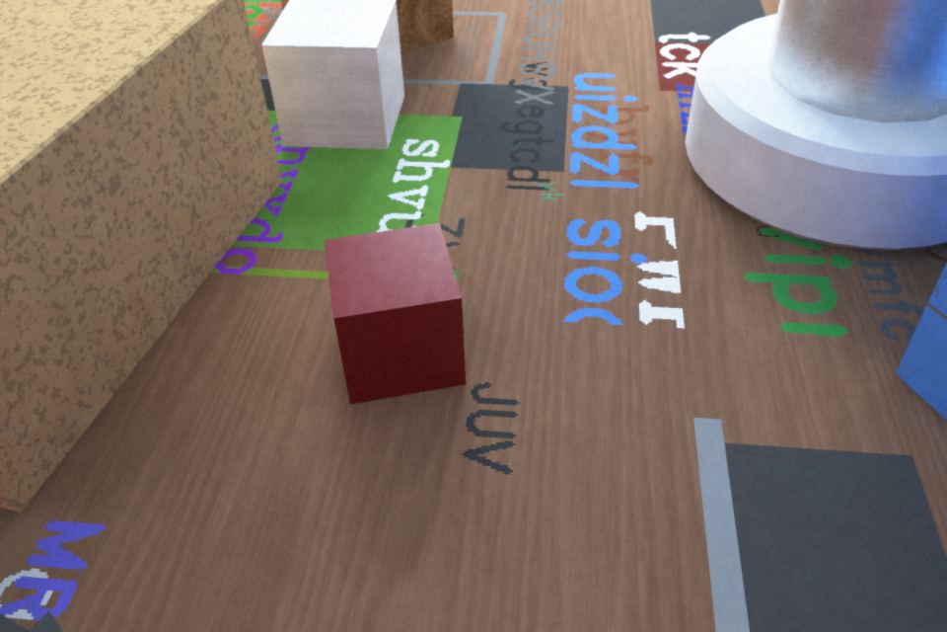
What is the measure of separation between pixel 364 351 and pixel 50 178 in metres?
0.08

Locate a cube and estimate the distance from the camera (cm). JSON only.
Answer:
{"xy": [335, 73], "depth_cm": 30.4}

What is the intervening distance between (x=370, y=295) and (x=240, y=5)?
11.2 centimetres

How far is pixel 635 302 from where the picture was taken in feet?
0.84

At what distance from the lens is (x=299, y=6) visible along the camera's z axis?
32.3cm

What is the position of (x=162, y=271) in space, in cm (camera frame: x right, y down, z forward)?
(-9.0, -1.3, 24.6)

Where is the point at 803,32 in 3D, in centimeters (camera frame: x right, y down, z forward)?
(10.3, -8.8, 26.3)

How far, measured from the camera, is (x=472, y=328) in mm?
250

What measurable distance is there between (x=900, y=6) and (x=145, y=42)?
0.691 ft

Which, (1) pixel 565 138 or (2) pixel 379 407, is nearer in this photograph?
(2) pixel 379 407

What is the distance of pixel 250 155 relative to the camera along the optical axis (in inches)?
11.12

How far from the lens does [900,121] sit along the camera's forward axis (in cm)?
26.2

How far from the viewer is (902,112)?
0.852 ft

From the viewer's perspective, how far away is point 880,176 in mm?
250

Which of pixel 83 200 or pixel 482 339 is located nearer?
pixel 83 200

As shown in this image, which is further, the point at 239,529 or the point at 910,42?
the point at 910,42

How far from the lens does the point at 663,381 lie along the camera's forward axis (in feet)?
0.76

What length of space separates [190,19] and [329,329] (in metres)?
0.10
